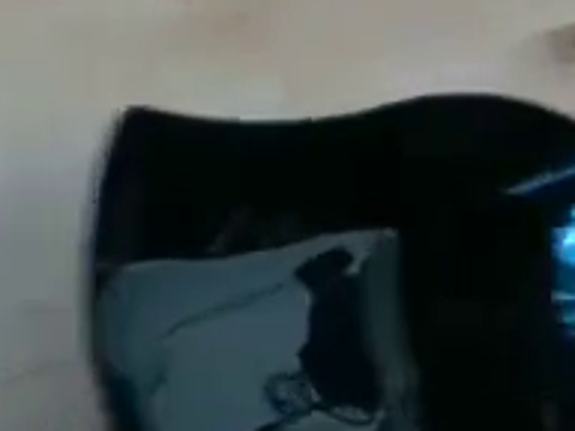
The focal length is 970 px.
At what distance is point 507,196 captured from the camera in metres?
0.171

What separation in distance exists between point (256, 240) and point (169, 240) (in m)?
0.017

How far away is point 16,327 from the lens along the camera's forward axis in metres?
0.155

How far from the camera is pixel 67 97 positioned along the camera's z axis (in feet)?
0.540

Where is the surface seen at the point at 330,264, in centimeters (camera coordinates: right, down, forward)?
(0.7, 0.9, 17.5)

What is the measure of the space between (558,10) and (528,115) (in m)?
0.059

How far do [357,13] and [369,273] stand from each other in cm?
5.0

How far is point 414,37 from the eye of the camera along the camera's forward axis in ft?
0.652

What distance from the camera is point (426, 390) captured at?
0.177m

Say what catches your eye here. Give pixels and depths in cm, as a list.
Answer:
- hollow (483, 342): 17.4 cm
- squarish black dish (378, 372): 17.6 cm

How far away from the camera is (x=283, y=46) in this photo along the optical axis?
0.185 metres

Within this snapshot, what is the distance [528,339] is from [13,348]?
85 mm

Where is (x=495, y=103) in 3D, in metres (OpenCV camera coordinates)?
(0.030, -0.017, 0.162)

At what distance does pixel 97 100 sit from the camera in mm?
167

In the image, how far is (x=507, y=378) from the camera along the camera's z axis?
17.2 centimetres
